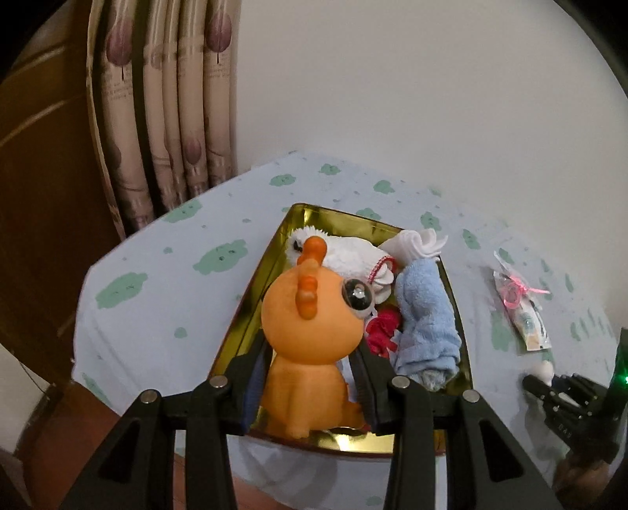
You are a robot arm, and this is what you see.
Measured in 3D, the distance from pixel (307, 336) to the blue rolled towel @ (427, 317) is 13.0 cm.
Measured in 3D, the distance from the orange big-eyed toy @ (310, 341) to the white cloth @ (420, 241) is 17.9 cm.
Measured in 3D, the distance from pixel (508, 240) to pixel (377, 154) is 39.8 cm.
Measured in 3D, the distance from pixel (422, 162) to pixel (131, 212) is 77.5 cm.
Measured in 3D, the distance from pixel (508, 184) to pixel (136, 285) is 74.9 cm.
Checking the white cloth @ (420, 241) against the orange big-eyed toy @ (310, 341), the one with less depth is the orange big-eyed toy.
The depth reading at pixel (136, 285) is 22.0 cm.
